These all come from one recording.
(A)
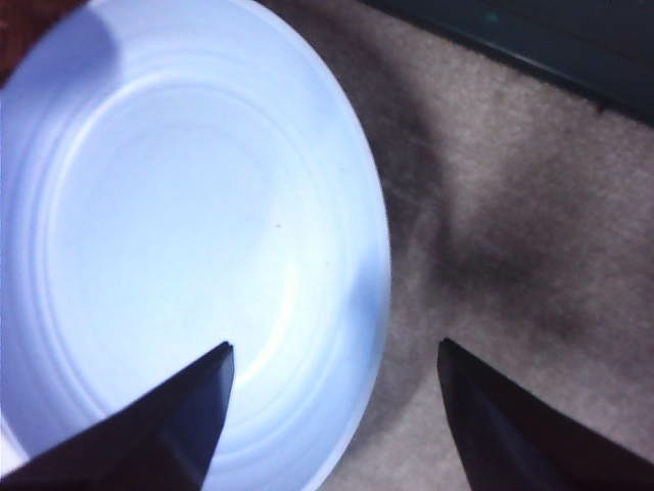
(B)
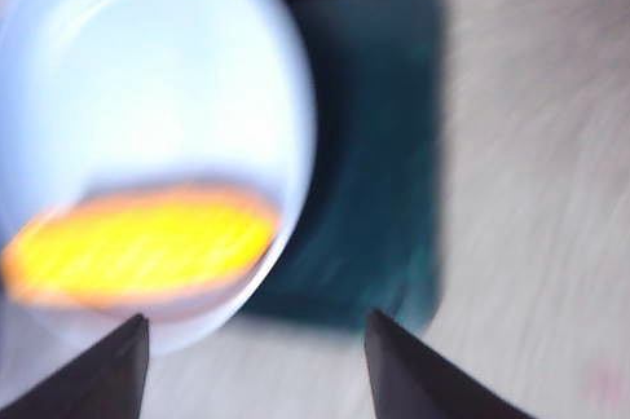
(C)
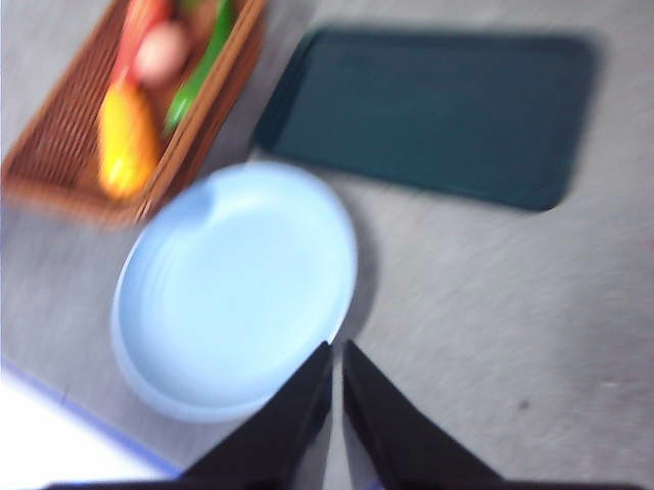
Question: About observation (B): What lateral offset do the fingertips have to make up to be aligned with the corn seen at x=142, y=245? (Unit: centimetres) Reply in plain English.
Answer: Measured sideways from the fingers, the position of the corn seen at x=142, y=245 is 4.9 cm left.

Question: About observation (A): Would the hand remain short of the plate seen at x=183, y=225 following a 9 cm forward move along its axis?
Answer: Nope

